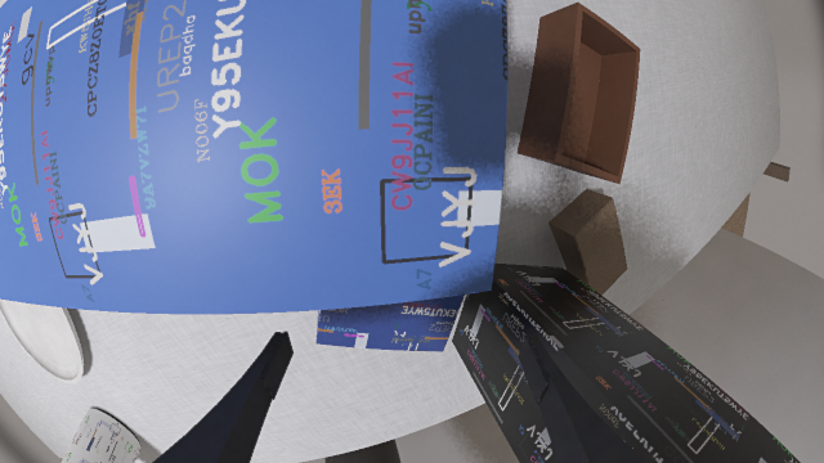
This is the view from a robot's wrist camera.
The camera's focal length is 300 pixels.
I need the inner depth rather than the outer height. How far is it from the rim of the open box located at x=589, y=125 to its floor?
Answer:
30 millimetres
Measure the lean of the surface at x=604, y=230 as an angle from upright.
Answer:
90 degrees
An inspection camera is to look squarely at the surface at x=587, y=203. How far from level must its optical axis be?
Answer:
0 degrees
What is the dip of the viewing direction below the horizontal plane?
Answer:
66 degrees
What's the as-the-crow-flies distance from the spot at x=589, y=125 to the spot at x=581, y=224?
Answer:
66 millimetres
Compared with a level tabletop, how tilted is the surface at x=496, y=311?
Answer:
90 degrees
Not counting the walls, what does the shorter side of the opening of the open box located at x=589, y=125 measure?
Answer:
49 millimetres
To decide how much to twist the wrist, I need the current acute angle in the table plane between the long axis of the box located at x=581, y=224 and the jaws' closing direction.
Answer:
54 degrees
